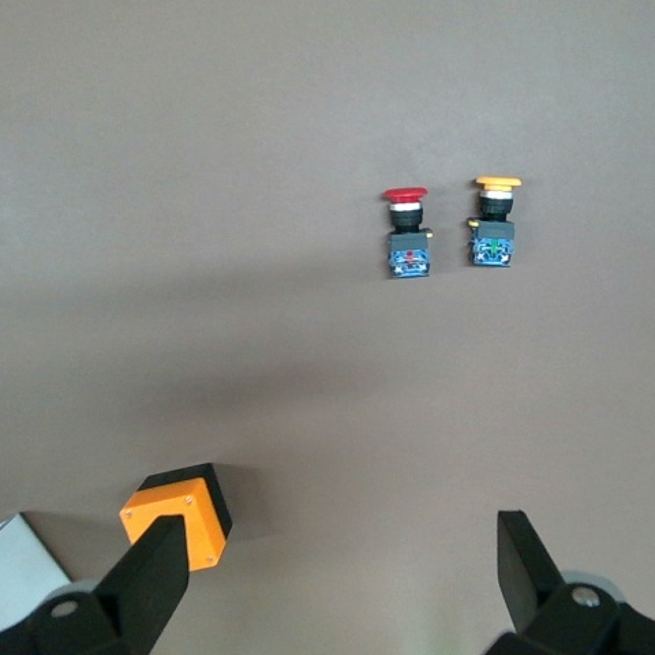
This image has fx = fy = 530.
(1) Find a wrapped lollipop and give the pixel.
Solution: I can't see the wrapped lollipop here.
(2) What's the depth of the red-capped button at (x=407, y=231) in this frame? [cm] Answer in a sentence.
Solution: The z-distance from the camera to the red-capped button at (x=407, y=231) is 46.9 cm.
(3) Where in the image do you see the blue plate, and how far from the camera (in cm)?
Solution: I don't see any blue plate in this image.
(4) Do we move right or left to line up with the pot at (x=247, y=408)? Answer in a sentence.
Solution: There isn't a pot in this view.
